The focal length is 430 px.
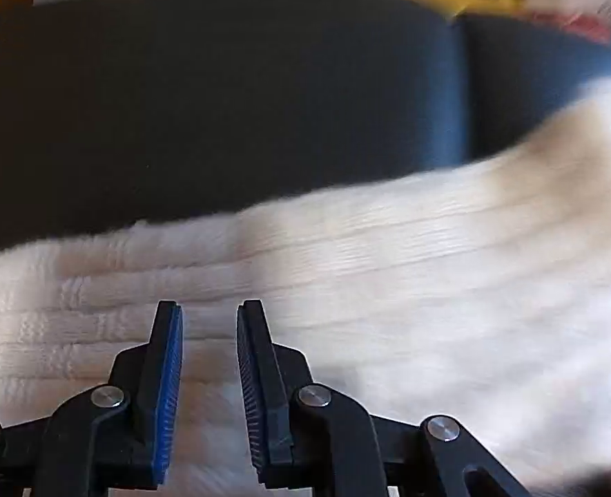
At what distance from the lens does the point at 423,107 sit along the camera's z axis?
0.811ft

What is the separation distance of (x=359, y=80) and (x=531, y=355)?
191mm

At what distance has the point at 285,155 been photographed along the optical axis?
23.6 centimetres

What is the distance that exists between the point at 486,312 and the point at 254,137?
0.527 feet

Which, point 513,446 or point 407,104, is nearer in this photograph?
point 513,446

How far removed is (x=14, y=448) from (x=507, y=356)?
0.620 feet

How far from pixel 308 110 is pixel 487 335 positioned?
6.40 inches

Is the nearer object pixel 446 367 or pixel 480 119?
pixel 446 367

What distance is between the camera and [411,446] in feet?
0.245

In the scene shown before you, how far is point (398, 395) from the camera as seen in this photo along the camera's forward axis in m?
0.168

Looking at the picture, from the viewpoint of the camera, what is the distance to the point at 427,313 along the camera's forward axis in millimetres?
191

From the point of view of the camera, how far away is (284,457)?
6.9 centimetres

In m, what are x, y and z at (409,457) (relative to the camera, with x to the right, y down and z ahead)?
(0.021, 0.039, 0.072)

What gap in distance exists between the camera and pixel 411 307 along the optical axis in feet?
0.633

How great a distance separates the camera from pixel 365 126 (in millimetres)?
242

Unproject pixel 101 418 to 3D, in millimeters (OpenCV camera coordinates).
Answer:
(-35, 32, 66)

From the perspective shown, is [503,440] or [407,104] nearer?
[503,440]
